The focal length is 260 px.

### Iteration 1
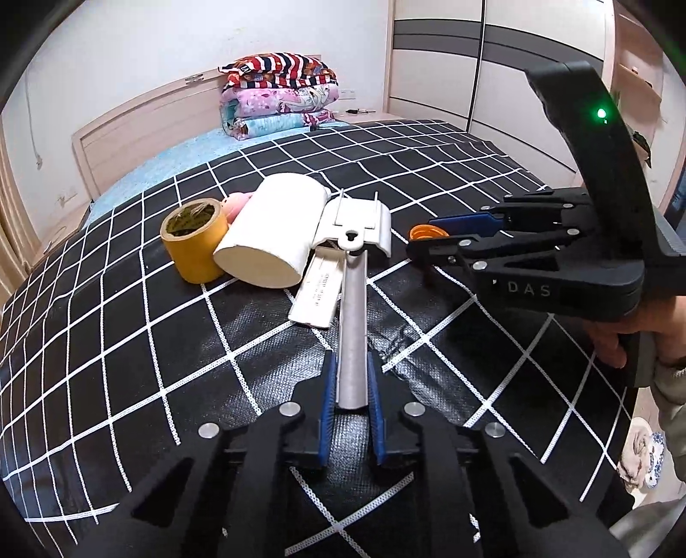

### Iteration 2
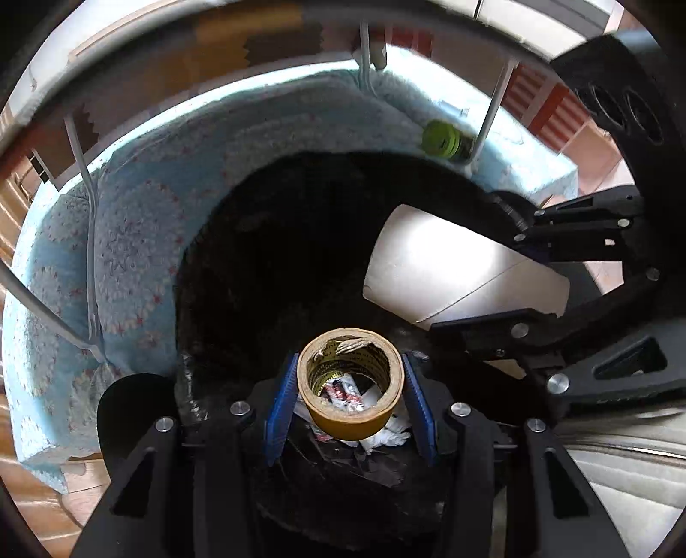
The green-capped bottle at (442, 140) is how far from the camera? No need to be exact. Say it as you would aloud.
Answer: thirty-seven centimetres
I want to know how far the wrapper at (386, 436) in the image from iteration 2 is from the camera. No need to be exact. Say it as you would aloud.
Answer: twenty-three centimetres
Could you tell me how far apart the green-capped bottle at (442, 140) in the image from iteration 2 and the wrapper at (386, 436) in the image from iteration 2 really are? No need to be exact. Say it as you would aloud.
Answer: forty-four centimetres
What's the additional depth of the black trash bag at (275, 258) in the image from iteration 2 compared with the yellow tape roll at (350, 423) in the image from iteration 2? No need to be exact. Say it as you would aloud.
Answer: six centimetres
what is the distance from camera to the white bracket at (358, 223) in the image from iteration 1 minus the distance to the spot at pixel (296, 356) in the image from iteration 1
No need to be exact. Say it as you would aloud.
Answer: four centimetres
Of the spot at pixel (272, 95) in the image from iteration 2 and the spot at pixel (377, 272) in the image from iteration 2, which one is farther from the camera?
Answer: the spot at pixel (272, 95) in the image from iteration 2
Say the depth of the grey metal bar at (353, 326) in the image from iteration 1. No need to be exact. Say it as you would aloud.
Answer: fourteen centimetres
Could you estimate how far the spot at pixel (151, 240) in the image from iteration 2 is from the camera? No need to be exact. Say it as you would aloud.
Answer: twenty-seven centimetres
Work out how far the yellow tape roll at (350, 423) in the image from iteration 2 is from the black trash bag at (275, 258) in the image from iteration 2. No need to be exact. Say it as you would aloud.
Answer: eleven centimetres
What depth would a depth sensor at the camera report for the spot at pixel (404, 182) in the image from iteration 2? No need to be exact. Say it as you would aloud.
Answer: sixteen centimetres
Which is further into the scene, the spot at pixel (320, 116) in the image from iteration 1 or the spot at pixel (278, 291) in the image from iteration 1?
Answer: the spot at pixel (320, 116) in the image from iteration 1
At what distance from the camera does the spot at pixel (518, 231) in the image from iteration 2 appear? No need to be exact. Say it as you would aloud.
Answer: sixteen centimetres
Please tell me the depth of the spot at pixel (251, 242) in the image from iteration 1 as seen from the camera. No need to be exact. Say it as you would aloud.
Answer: fourteen centimetres
